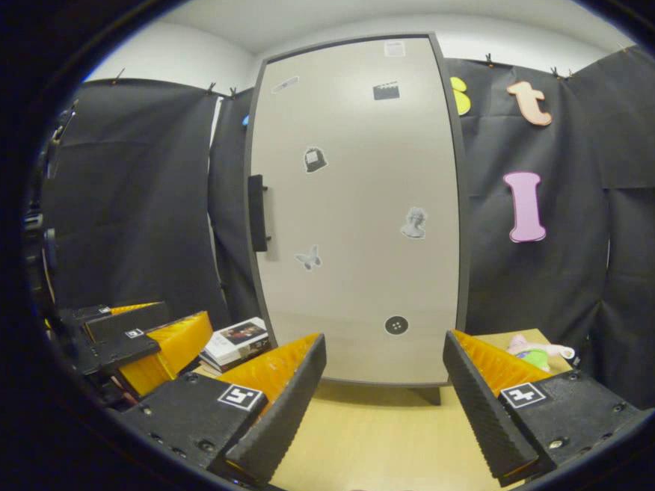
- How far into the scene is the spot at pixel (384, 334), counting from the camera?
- Roughly 0.367 meters.
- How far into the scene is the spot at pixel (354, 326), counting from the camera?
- Roughly 0.385 meters.
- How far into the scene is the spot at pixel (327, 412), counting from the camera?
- Roughly 0.445 meters.
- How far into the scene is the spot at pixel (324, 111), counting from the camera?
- Roughly 0.361 meters.
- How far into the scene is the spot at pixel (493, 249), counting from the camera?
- Roughly 0.743 meters.
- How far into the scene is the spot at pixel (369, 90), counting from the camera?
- Roughly 0.323 meters.
